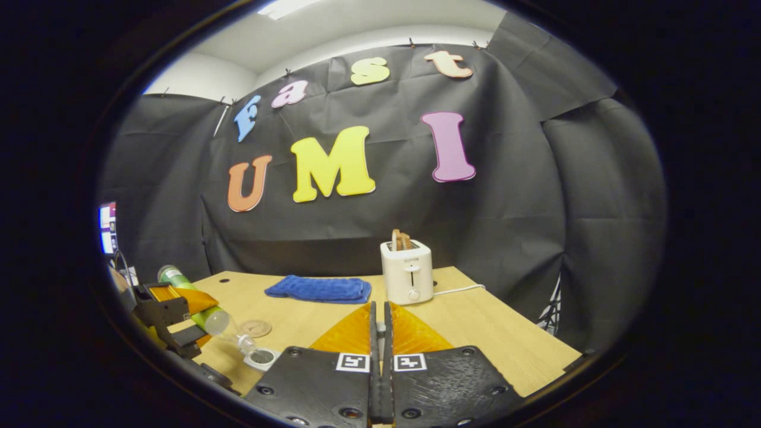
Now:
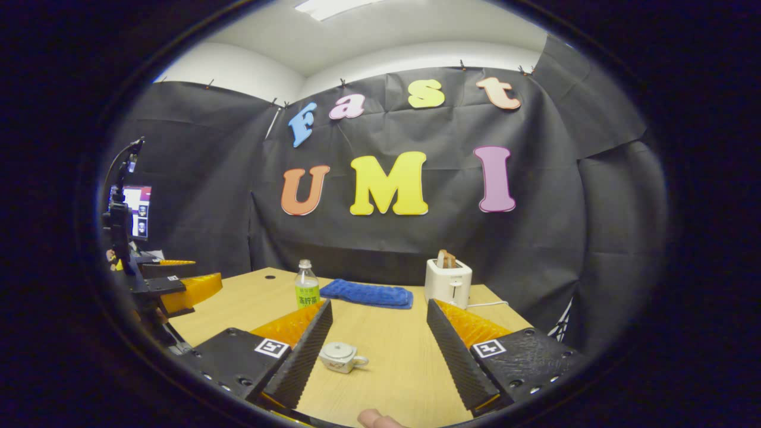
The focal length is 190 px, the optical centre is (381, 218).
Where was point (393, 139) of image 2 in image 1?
[334, 118]
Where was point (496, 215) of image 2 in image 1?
[455, 186]
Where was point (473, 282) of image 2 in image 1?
[438, 264]
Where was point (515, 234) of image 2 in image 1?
[480, 206]
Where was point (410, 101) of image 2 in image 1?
[353, 79]
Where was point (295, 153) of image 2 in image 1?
[239, 148]
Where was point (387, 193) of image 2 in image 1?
[329, 174]
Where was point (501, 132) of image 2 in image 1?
[452, 99]
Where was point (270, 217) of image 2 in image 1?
[218, 217]
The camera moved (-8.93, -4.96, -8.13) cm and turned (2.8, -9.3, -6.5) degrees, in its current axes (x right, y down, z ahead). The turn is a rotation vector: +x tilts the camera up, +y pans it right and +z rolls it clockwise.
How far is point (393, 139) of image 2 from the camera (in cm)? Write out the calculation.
In image 1: (334, 118)
Lens distortion: too large to triangulate
Depth by eye: about 83.4 cm
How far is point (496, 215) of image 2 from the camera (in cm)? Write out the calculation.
In image 1: (455, 186)
Lens distortion: too large to triangulate
Depth by eye: about 64.3 cm
